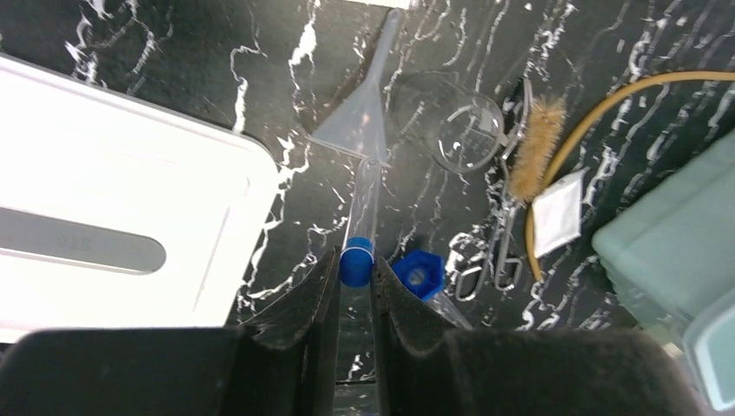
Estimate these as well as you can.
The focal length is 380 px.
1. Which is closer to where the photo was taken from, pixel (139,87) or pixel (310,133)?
pixel (139,87)
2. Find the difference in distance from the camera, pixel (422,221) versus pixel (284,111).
8.3 centimeters
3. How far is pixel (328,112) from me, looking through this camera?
27.5 centimeters
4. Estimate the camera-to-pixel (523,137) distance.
30.0 centimeters
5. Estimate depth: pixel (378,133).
28.6 centimeters
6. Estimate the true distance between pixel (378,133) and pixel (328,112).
4.1 centimeters
